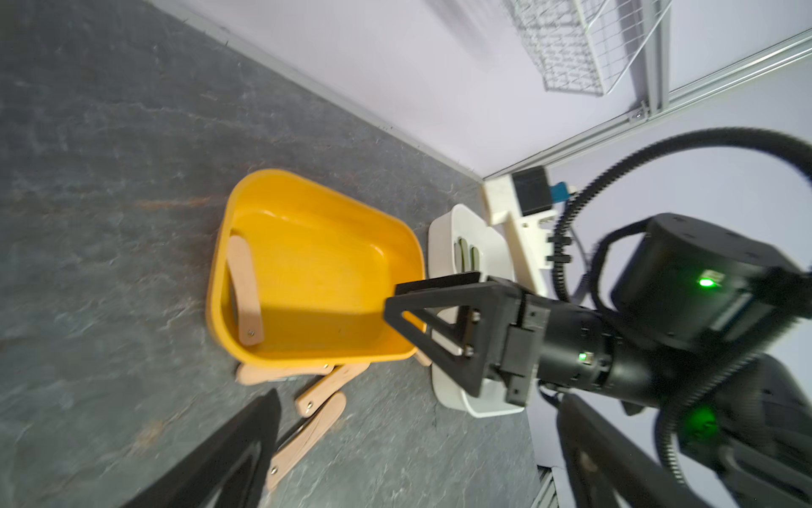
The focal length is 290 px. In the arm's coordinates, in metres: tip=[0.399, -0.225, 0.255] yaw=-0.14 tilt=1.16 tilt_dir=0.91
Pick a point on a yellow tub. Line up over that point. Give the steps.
Yellow tub: at (334, 252)
Where the gripper would land: (195, 402)
Gap right in the image ≈ 0.107 m
Gap up in the image ≈ 0.161 m
Image right, in the arm's axes = (cos(yaw), sin(yaw)) = (cos(-0.14), sin(-0.14)) = (0.990, -0.140)
Image up, in the arm's axes = (-sin(yaw), cos(yaw)) = (0.140, 0.990)
Move = gap right × image right + gap up × image up = 0.107 × (0.990, -0.140) + 0.161 × (0.140, 0.990) = (0.128, 0.144) m
Goal = tip + move = (0.399, -0.225) + (0.128, 0.144) = (0.527, -0.081) m
Length of the move = √(0.128² + 0.144²) = 0.193 m
Lined up already (within 0.02 m)? 0.193 ≥ 0.02, so no
